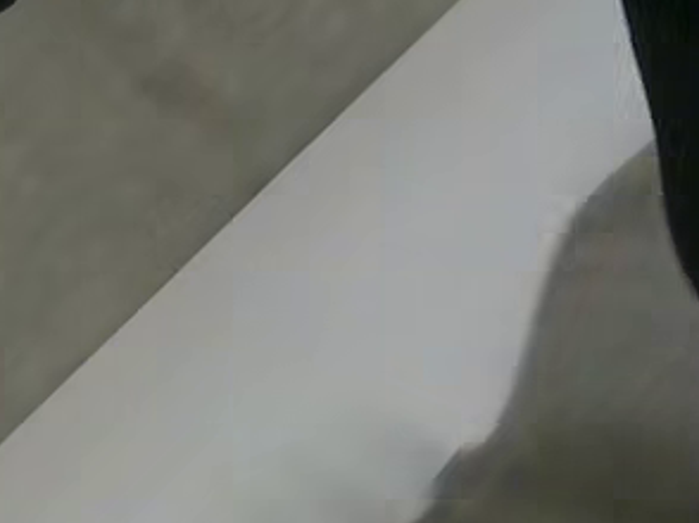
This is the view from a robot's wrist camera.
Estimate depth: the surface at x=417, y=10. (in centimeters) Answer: 76.3cm
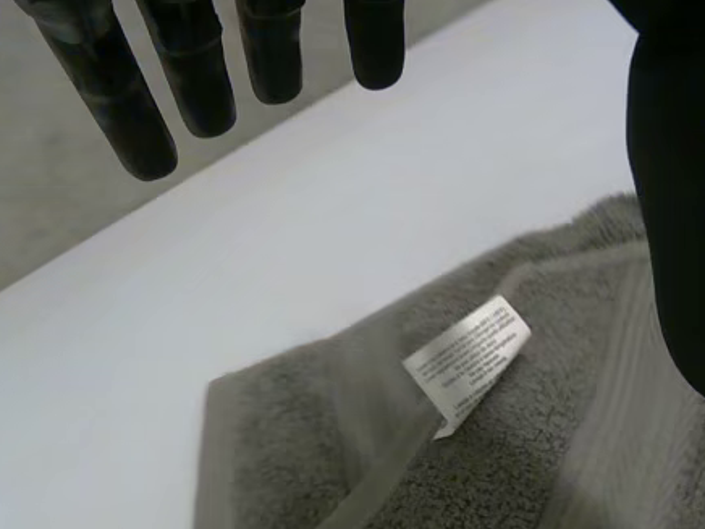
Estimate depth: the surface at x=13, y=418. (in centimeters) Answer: 41.6cm
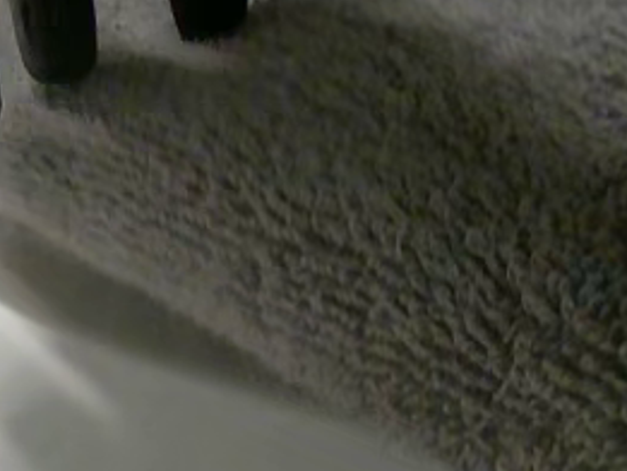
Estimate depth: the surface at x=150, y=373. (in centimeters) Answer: 19.0cm
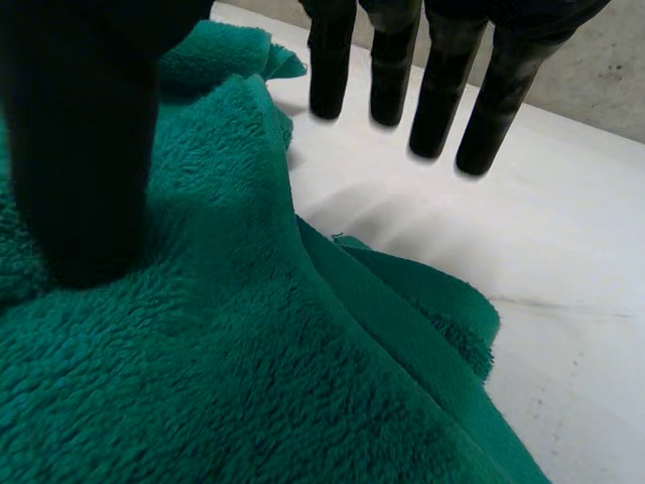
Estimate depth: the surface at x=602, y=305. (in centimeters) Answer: 19.8cm
